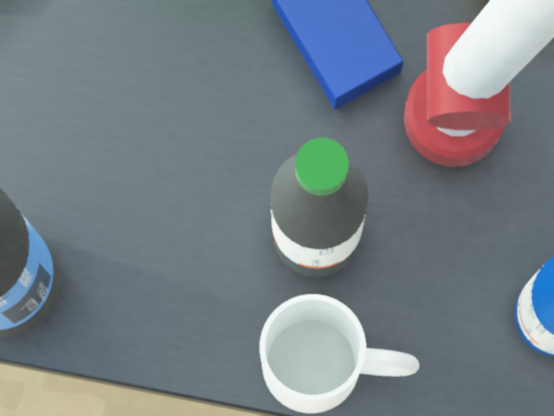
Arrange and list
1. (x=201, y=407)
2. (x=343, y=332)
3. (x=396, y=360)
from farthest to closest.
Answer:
(x=201, y=407)
(x=343, y=332)
(x=396, y=360)

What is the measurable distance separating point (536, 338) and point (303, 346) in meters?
0.157

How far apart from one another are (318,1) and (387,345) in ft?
0.788

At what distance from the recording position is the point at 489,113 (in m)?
1.125

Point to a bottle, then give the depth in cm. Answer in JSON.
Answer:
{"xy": [318, 208], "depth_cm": 107.2}

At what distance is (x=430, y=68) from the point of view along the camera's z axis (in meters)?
1.146

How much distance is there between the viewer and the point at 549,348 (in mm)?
1202

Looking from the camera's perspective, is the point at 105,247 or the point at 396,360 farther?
the point at 105,247

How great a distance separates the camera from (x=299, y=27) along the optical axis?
4.085 feet

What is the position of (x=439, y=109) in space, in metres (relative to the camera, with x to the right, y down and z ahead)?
(0.101, -0.061, 1.132)

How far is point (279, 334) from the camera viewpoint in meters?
1.234

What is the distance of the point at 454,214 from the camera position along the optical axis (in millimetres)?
1252

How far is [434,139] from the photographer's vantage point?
1.226m

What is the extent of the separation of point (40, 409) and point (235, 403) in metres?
0.685

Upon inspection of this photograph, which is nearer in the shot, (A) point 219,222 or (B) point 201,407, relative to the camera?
(A) point 219,222

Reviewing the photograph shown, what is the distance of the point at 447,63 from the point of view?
3.688ft

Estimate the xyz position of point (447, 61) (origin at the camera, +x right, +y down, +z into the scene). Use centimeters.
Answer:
(10.6, -9.0, 112.2)

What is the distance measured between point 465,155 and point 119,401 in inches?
29.48
